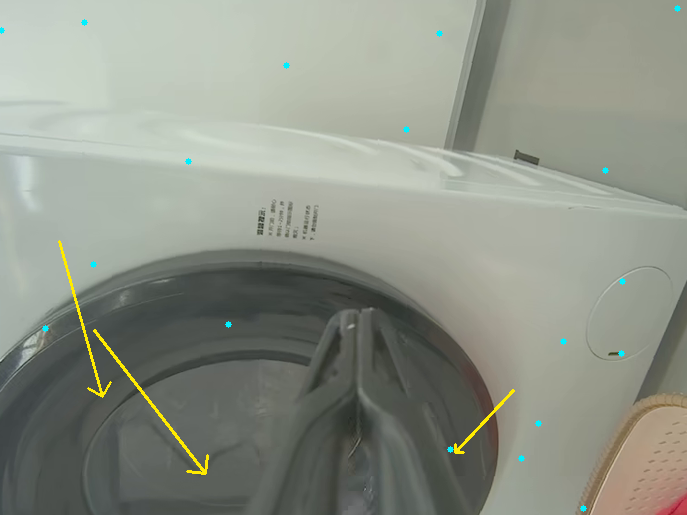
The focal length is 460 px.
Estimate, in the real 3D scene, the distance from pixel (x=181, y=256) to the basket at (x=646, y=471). 18.3 inches
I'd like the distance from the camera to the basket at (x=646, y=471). 15.4 inches
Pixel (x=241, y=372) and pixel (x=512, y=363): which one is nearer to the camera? pixel (x=241, y=372)
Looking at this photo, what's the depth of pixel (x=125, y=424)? 15.4 inches
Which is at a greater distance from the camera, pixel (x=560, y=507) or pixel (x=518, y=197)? pixel (x=560, y=507)
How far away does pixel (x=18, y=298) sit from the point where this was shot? 14.1 inches
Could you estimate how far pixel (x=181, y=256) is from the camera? 14.3 inches
